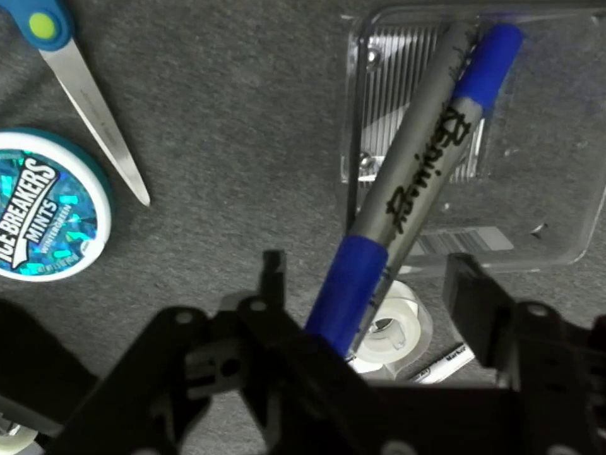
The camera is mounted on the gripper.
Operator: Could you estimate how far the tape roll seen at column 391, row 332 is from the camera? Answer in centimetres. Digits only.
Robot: 28.0
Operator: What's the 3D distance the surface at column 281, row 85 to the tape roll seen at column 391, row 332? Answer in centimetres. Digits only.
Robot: 15.7
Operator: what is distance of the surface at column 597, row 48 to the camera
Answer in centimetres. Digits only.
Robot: 23.5
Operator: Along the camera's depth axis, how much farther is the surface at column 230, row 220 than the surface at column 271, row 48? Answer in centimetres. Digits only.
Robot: 3.6
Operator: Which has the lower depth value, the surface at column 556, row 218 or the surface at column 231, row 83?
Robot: surface at column 231, row 83
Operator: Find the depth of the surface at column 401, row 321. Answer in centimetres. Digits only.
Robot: 27.4
